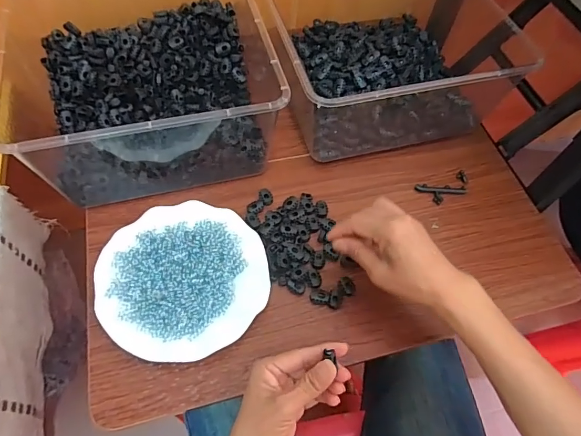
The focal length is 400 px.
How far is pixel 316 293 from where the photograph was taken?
0.462m

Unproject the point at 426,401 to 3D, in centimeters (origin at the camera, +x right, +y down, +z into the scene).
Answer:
(17.8, 23.9, 52.1)

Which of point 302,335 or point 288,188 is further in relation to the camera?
point 288,188

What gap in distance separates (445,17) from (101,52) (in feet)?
1.781

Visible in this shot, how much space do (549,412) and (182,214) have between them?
1.369 ft

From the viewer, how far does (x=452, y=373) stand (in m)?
0.537

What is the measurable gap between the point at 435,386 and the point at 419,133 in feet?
1.127

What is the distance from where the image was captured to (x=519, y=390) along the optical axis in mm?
353

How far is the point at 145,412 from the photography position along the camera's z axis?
39.5cm

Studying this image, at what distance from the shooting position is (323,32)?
632 mm

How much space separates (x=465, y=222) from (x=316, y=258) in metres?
0.209

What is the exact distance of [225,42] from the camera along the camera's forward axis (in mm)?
558

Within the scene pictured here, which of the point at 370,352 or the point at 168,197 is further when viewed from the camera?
the point at 168,197

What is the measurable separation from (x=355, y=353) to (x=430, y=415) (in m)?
0.171

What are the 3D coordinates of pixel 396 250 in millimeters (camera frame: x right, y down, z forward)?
(101, 31, 381)

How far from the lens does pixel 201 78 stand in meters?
0.552

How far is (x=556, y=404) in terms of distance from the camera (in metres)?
0.336

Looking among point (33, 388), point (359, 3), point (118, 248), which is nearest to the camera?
point (118, 248)

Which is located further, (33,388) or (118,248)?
(33,388)

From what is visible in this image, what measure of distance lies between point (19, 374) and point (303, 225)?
1.280 ft

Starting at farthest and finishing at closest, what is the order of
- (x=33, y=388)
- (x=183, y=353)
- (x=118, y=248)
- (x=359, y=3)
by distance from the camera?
(x=359, y=3) → (x=33, y=388) → (x=118, y=248) → (x=183, y=353)

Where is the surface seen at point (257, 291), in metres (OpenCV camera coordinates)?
(-0.037, 0.082, 0.444)

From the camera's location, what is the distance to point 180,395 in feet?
1.335
